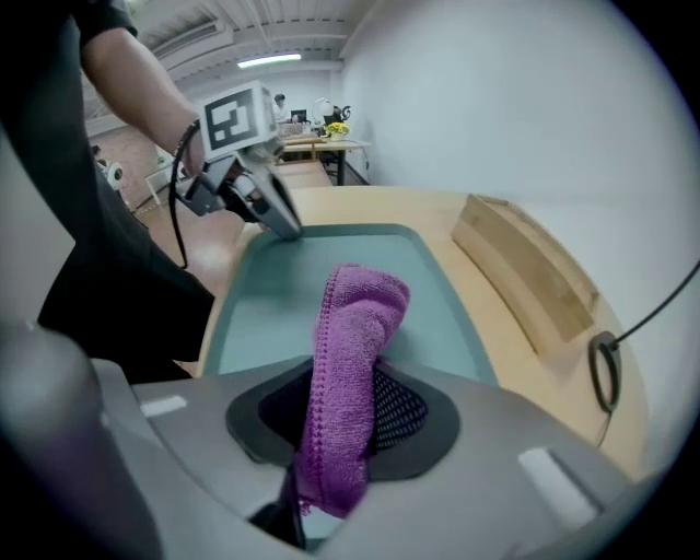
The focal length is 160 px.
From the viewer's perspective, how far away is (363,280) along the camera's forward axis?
0.346 ft

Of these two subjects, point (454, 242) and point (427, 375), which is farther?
point (454, 242)

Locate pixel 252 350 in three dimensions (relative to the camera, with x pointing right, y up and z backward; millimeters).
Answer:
(-86, -65, -126)

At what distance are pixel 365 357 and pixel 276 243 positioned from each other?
19.7cm

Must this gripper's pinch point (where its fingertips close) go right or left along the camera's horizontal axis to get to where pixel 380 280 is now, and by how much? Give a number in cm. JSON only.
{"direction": "right", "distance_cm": 2.8}

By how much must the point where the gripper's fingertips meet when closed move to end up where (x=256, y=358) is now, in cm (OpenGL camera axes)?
(-7.3, -1.7, -1.6)

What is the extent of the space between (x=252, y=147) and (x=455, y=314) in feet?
0.921

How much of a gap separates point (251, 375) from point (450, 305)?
0.194m

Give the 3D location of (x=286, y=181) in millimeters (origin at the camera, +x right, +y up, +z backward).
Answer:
(-271, 413, -624)

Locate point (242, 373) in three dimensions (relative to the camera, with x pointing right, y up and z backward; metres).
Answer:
(-0.051, -0.046, -0.064)

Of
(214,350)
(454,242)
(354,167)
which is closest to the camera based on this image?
(214,350)

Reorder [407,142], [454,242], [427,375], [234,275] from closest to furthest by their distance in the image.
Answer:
[427,375], [234,275], [454,242], [407,142]

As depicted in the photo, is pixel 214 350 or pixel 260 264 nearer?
pixel 214 350

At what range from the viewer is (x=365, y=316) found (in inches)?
3.87

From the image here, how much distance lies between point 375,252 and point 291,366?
178 mm

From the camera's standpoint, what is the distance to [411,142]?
1109 millimetres

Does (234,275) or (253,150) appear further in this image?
(234,275)

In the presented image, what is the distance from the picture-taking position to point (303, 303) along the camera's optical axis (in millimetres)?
163

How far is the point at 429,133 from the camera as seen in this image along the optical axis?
2.939ft

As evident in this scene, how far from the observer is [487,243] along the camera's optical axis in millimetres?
177

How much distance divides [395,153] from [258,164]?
1.733 m

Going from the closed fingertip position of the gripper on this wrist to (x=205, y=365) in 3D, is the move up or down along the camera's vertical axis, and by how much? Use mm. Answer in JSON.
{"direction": "down", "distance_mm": 23}

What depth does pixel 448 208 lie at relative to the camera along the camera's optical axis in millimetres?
348

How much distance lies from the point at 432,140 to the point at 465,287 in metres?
1.286

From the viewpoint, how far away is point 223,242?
132.2cm

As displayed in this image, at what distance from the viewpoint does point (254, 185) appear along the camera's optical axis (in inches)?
5.65

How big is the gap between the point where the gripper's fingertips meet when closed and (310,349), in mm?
39
